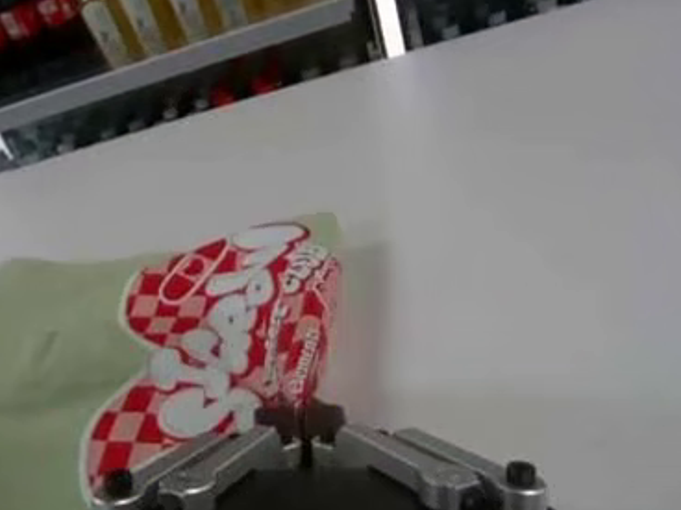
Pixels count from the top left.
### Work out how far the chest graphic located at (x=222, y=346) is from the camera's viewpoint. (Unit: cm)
24.7cm

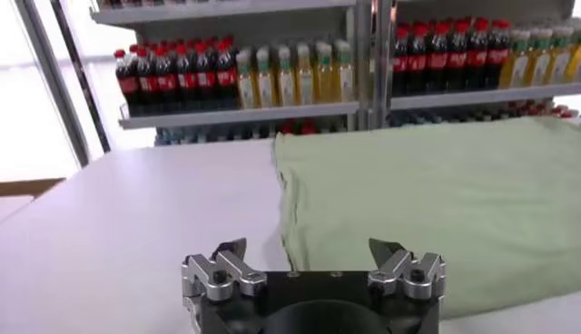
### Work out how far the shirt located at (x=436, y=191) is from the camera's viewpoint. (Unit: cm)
38.9cm

